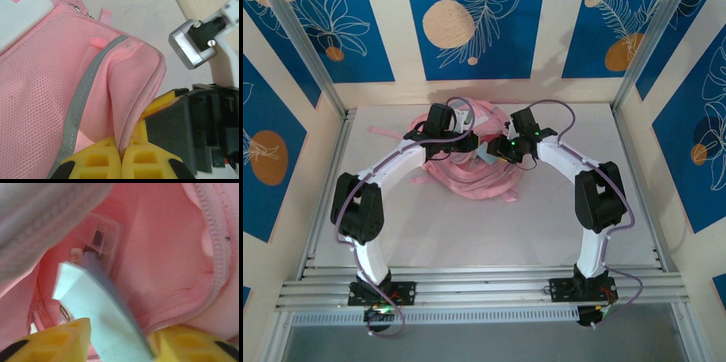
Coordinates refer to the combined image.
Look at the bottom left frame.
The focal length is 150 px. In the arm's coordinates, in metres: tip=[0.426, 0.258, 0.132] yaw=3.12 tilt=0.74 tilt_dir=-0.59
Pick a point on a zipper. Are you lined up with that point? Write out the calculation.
Zipper: pixel (215, 246)
Going straight down, the gripper lands at: (120, 325)
Offset right in the image ~ 0.048 m
Offset up in the image ~ 0.049 m
Image right, in the arm's axes = (cos(yaw), sin(yaw)) = (cos(3.12), sin(3.12)) = (-1.000, 0.022)
Image up, in the arm's axes = (-sin(yaw), cos(yaw)) = (-0.022, -1.000)
Move = offset right * image right + offset up * image up = 0.048 * (-1.000, 0.022) + 0.049 * (-0.022, -1.000) = (-0.049, -0.048) m
Goal = tip + move = (0.426, 0.258) + (-0.049, -0.048) = (0.377, 0.210) m
Distance to move = sqrt((-0.049)**2 + (-0.048)**2) = 0.069 m
Lined up (within 0.02 m)? 0.069 >= 0.02, so no
